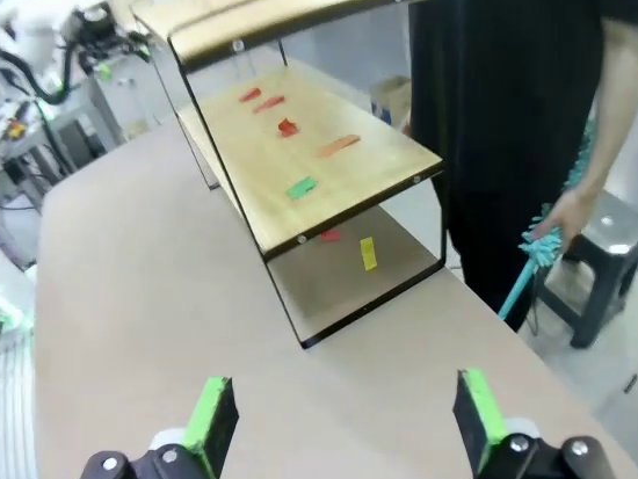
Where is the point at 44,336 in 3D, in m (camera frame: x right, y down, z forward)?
(-0.491, 0.170, 0.634)

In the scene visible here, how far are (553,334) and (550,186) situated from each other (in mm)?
939

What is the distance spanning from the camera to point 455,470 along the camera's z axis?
0.334 meters

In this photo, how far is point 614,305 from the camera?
118.2cm

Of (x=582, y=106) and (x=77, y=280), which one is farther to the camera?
(x=77, y=280)

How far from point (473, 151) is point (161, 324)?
535 millimetres

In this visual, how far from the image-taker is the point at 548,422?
0.338 meters

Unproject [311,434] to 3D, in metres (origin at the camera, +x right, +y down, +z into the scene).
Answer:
(-0.007, 0.199, 0.402)

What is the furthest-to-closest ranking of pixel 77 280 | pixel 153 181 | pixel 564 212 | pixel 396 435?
pixel 153 181 → pixel 77 280 → pixel 564 212 → pixel 396 435

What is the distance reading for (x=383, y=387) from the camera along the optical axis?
419 mm

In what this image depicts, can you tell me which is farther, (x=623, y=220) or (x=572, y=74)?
(x=623, y=220)

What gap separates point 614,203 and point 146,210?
1.296 meters

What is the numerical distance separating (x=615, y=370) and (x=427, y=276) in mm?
1110

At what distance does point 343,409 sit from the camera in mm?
413

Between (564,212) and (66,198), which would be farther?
(66,198)

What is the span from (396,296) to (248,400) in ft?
0.698

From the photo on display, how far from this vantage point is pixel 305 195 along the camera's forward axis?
0.418 meters

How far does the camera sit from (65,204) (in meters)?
0.982

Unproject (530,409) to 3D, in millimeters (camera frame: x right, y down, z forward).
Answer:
(207, 163, 353)

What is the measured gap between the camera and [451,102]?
1.932ft

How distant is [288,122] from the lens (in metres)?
0.541

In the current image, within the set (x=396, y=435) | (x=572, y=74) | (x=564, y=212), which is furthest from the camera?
(x=564, y=212)

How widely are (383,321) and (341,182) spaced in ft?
0.561
